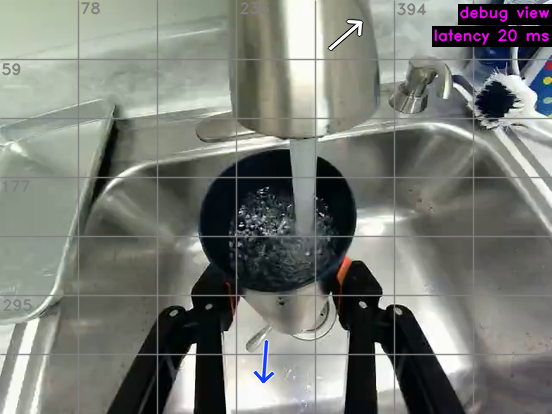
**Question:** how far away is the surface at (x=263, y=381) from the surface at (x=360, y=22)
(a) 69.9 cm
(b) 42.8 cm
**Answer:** b

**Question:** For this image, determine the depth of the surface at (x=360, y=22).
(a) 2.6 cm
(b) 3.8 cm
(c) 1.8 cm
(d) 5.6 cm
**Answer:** d

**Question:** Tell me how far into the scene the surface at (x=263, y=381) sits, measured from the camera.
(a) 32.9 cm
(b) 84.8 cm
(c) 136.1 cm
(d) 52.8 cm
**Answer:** a

